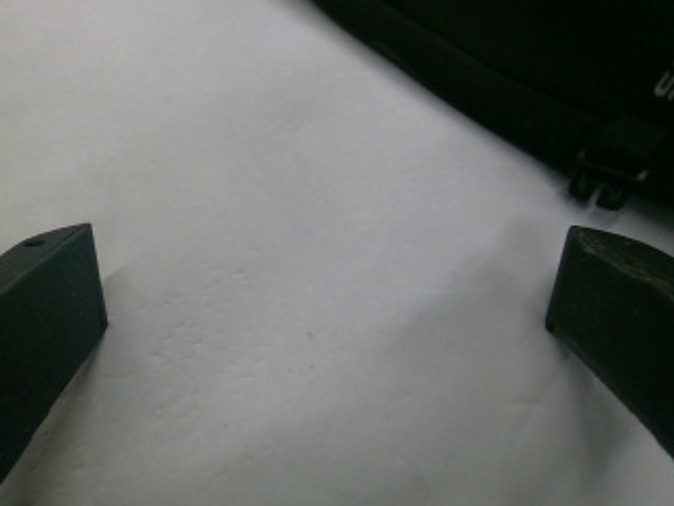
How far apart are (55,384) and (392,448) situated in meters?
0.061

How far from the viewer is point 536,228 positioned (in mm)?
112

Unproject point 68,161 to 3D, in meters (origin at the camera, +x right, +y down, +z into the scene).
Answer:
(-0.065, -0.022, 0.106)

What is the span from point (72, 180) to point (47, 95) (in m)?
0.028

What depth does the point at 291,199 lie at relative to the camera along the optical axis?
10.8cm

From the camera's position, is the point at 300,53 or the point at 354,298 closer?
the point at 354,298

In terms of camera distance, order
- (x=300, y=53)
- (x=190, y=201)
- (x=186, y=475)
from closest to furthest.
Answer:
(x=186, y=475) → (x=190, y=201) → (x=300, y=53)

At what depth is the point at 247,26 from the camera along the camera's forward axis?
0.423ft

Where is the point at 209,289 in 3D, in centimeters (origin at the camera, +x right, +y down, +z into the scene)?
(-2.8, 0.8, 9.7)

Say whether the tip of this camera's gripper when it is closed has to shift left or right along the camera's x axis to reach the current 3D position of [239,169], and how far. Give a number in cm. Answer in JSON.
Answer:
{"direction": "left", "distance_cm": 2.4}

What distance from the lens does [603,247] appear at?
7.8 centimetres

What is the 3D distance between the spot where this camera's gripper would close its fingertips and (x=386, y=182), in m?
0.023

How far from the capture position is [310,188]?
0.110 m

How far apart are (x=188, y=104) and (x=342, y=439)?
3.50 inches

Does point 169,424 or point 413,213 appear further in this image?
point 413,213

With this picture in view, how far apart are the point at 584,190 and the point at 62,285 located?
114mm

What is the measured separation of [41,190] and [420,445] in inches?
3.97

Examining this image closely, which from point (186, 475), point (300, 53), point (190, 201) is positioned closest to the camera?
point (186, 475)

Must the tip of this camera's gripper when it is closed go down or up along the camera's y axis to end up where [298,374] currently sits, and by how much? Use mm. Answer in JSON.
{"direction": "down", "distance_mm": 22}

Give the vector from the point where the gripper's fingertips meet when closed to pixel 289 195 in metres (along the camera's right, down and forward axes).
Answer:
(-0.011, -0.016, -0.004)

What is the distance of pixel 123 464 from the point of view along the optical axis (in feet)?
0.267

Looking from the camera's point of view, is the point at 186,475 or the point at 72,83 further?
the point at 72,83

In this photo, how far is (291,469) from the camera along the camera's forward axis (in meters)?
0.085

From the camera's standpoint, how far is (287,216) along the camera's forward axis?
0.348ft

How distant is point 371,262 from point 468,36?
0.225ft

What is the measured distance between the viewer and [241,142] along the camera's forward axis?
11.3cm

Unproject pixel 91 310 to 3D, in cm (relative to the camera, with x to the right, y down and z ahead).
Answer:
(-4.4, 1.0, 7.8)
